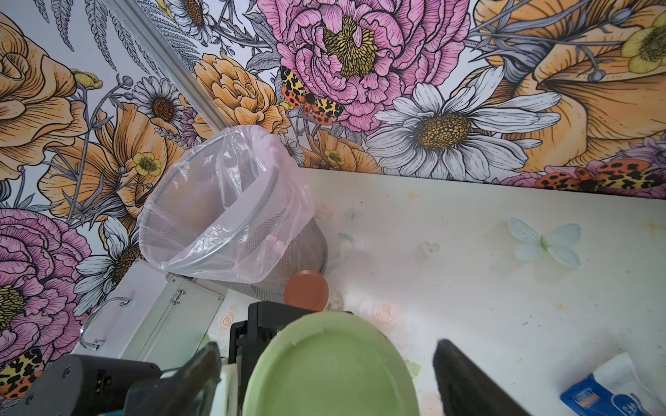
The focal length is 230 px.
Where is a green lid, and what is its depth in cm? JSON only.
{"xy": [329, 369], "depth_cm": 11.4}
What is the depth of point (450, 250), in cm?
47.0
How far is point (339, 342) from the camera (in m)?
0.116
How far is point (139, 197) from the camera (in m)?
0.587
